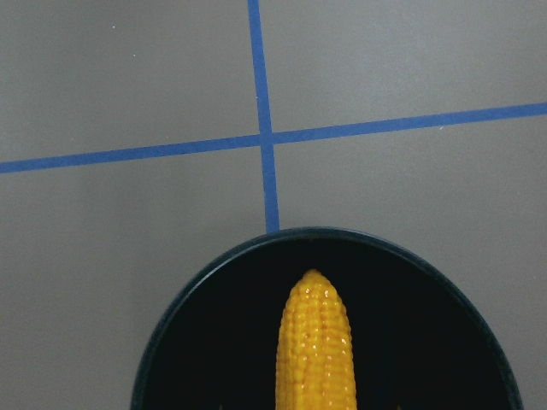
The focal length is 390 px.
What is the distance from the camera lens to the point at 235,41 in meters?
0.35

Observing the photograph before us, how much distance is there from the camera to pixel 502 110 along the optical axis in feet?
1.00

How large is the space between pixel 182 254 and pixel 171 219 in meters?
0.03

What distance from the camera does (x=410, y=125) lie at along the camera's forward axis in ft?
1.01

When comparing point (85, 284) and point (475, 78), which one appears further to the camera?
point (475, 78)

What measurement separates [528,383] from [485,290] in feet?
0.20

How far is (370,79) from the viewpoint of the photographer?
323mm

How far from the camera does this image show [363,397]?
0.831 ft

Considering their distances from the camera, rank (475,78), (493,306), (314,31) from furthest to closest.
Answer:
(314,31)
(475,78)
(493,306)

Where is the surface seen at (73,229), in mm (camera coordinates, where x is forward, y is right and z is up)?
(307, -156, -20)

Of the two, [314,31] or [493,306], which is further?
[314,31]

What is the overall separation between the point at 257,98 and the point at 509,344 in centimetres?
25.5

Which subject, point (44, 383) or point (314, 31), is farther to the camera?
point (314, 31)

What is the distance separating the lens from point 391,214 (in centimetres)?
28.8

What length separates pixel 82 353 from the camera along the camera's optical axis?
0.912 ft

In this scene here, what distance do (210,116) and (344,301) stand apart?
0.600 feet

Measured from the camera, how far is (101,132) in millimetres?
331

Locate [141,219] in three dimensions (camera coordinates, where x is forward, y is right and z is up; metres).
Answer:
(0.305, -0.102, -0.012)

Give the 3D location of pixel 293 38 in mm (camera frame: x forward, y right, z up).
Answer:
(342, 17, 144)

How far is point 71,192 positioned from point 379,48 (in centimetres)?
28.0

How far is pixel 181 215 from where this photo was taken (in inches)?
11.92

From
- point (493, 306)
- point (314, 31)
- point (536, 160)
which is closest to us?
point (493, 306)

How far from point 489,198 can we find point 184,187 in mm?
228
